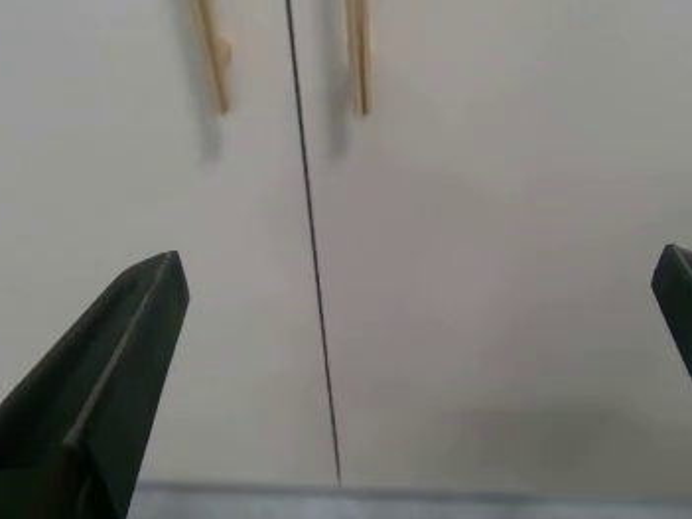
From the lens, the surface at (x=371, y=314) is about 49.8 cm away.
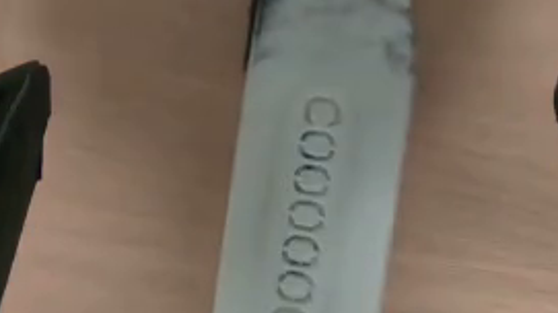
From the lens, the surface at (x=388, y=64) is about 18.1 cm away.
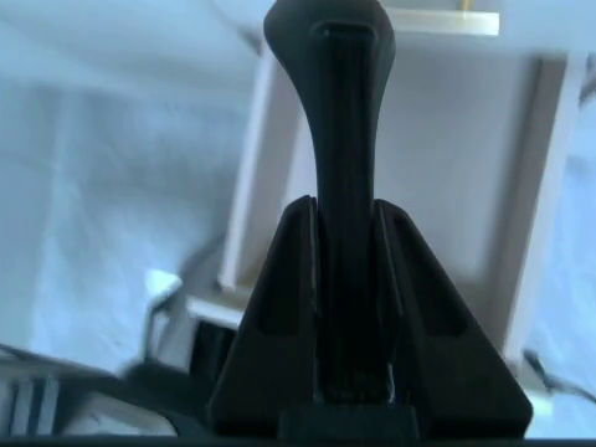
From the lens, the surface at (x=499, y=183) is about 55.8 cm away.
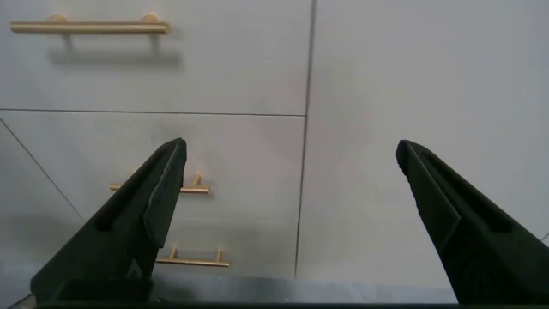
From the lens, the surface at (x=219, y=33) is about 25.0 cm away.
